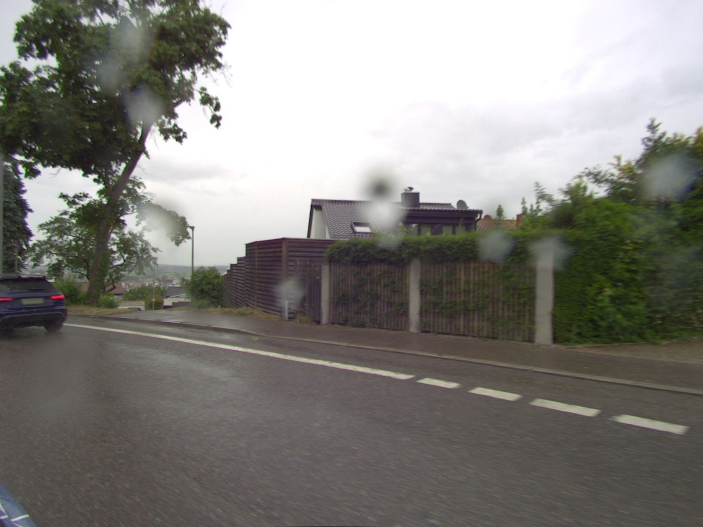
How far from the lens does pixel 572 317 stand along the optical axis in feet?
24.5

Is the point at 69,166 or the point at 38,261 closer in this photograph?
the point at 69,166

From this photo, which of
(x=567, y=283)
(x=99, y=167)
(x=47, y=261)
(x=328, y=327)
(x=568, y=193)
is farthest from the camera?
(x=47, y=261)

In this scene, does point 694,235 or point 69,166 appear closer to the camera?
point 694,235

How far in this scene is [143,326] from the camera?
11.0 m

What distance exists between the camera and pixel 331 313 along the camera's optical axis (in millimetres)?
10469

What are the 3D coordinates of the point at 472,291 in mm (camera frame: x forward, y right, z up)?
(8278, 2253, -509)

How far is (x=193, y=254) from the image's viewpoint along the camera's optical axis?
2031 cm

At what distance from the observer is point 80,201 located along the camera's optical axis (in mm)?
15429

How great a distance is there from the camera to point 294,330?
10.9 m

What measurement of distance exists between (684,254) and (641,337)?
173cm

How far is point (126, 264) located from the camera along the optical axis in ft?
114

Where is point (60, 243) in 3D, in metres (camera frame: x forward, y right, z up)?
(28.87, -19.75, 1.35)

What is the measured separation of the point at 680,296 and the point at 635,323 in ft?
4.32

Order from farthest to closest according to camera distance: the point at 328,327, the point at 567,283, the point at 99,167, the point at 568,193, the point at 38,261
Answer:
the point at 38,261 → the point at 99,167 → the point at 328,327 → the point at 568,193 → the point at 567,283

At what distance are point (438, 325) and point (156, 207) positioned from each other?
1373 cm

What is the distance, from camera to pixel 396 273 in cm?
930

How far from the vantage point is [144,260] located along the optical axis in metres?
35.1

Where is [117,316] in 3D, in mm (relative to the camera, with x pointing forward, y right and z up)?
(12713, -6957, -1546)

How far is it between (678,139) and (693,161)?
3.43 feet

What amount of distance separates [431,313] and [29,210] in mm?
30733

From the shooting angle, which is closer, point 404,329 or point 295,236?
point 404,329

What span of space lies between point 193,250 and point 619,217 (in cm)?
1738
